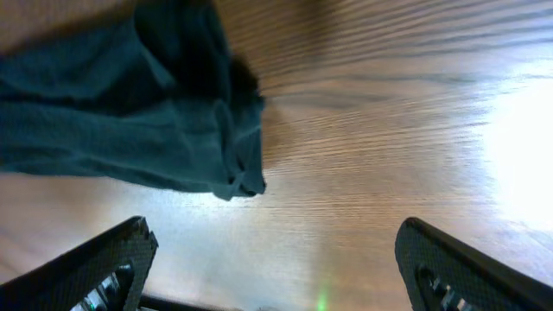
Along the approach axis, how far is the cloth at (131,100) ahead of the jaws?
approx. 11.1 centimetres
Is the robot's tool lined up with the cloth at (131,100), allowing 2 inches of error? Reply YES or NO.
NO
